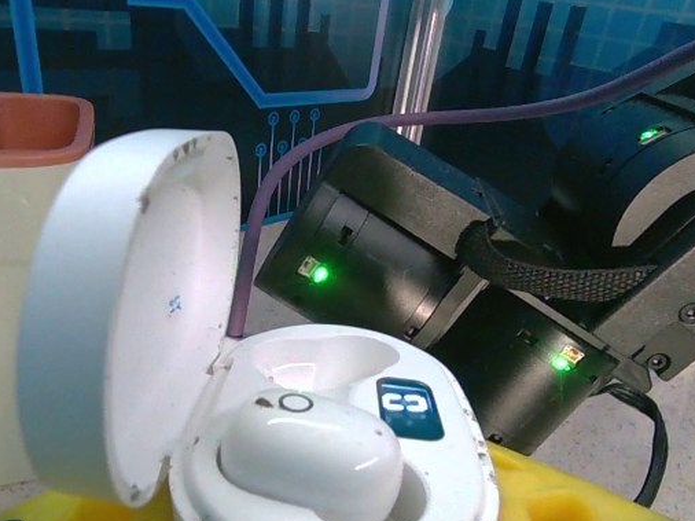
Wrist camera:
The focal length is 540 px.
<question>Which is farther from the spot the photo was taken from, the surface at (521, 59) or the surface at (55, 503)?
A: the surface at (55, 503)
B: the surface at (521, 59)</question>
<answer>B: the surface at (521, 59)</answer>
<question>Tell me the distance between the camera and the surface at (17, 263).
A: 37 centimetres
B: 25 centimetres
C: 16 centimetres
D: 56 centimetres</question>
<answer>B: 25 centimetres</answer>
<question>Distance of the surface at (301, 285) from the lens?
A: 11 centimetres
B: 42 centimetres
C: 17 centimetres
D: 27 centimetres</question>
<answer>C: 17 centimetres</answer>
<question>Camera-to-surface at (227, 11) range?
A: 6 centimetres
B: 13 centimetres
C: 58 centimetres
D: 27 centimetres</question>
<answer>C: 58 centimetres</answer>
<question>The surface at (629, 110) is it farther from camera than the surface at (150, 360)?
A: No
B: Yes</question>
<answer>B: Yes</answer>
